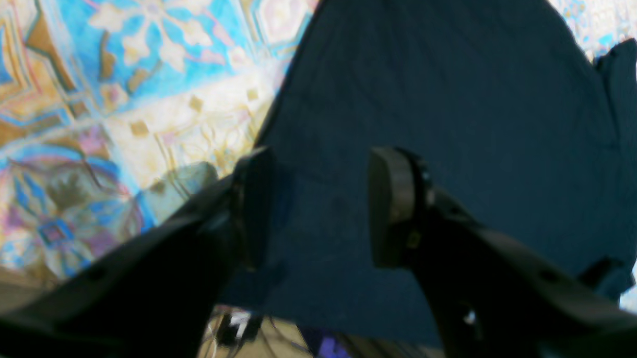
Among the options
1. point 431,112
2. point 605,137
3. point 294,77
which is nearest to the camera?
point 294,77

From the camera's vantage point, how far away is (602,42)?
0.35 meters

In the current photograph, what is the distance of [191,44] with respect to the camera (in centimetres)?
16.7

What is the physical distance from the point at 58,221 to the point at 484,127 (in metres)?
0.34

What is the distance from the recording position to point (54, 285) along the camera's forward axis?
0.15m

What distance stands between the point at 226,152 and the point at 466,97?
22.9 centimetres

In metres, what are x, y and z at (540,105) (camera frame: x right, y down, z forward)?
(0.259, -0.086, 0.320)

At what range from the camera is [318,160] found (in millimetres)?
205

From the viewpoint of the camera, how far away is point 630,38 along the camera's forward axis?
38.8cm

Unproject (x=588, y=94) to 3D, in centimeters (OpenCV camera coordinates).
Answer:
(35.5, -11.1, 35.5)

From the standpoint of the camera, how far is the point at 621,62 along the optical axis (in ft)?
1.25

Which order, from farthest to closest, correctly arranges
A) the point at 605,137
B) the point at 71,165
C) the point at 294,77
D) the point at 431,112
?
the point at 605,137
the point at 431,112
the point at 294,77
the point at 71,165

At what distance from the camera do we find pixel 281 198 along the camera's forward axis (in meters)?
0.20

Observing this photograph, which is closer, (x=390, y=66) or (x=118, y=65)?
(x=118, y=65)

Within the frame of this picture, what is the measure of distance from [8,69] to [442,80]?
0.29 m

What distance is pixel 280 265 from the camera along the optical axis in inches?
7.89

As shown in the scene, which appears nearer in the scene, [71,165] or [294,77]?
[71,165]

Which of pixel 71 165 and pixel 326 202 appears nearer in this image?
pixel 71 165

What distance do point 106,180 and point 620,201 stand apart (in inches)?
25.81

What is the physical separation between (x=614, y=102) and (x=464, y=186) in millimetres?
320

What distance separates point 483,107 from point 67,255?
0.35 metres

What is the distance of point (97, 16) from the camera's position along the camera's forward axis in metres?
0.15

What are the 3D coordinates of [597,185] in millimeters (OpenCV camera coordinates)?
(406, 9, 391)
